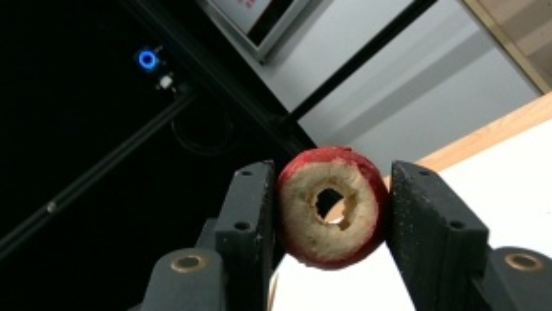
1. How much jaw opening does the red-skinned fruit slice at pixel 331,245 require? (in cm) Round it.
3
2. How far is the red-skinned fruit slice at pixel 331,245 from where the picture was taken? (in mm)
104
